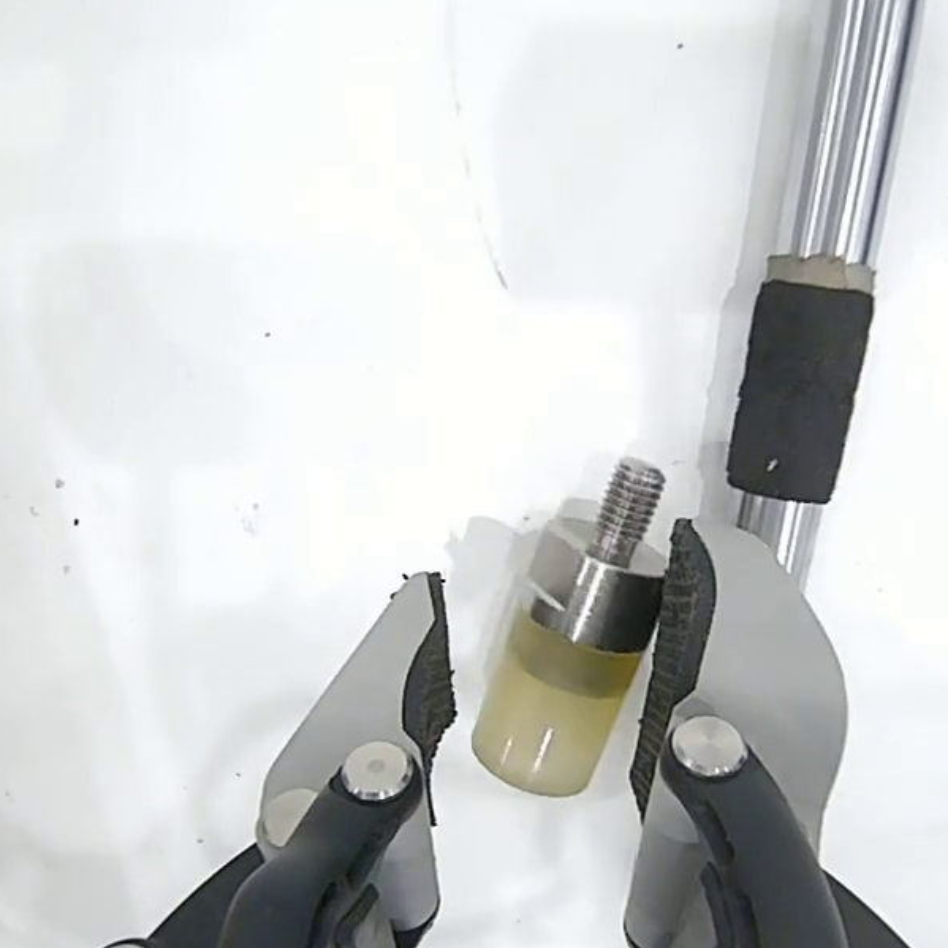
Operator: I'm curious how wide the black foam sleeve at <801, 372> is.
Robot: 0.7 in
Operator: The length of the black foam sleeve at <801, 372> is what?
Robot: 1.3 in
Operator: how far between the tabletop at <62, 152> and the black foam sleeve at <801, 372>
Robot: 5.2 in
